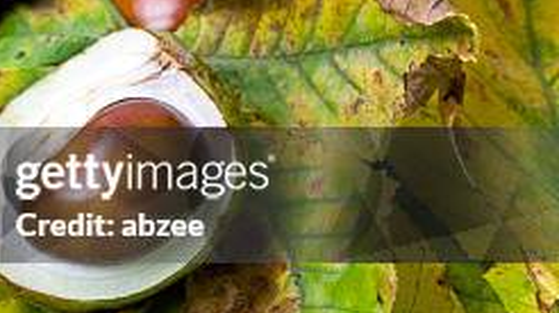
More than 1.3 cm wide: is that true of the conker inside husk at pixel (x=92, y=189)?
Yes

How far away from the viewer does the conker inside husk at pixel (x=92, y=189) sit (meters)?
About 0.444 m from the camera.

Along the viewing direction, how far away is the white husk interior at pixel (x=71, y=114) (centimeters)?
Looks like 46.3 cm.

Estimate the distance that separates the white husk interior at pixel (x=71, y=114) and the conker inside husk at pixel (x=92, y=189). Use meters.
Close to 0.021 m.

